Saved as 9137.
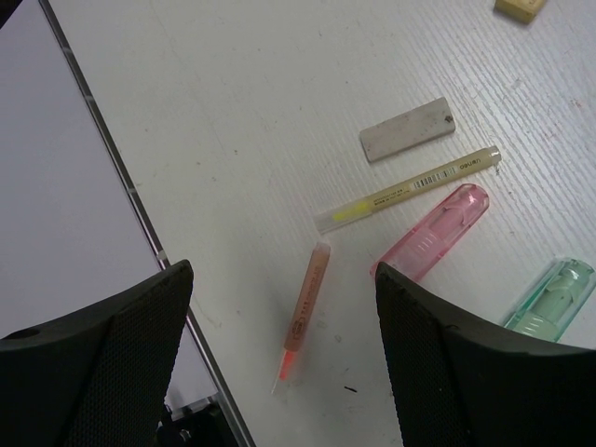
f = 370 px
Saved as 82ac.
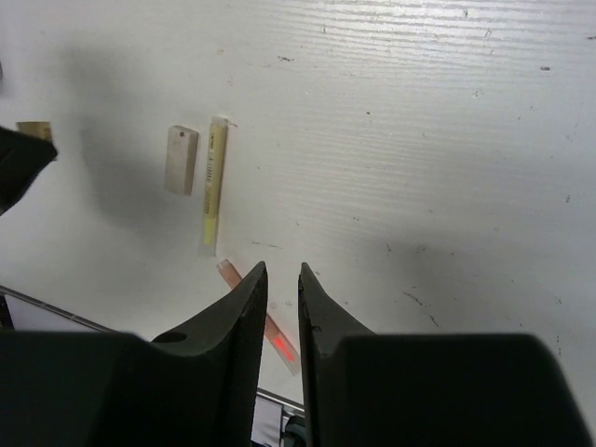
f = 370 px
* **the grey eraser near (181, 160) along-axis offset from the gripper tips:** 144 millimeters
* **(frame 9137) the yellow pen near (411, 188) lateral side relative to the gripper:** Right
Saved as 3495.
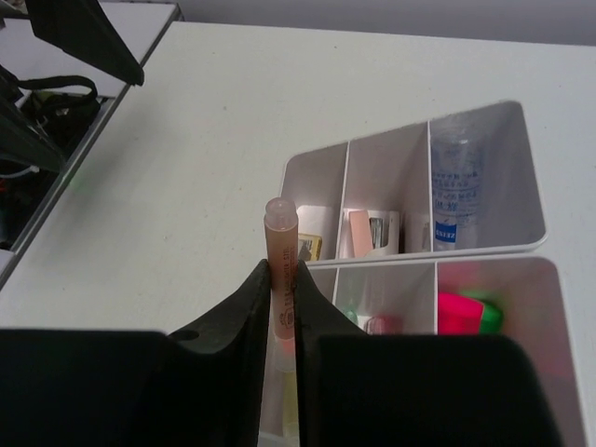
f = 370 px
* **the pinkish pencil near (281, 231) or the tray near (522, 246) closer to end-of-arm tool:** The pinkish pencil
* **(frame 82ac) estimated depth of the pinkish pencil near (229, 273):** 316 millimeters
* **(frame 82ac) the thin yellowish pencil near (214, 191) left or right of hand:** Left
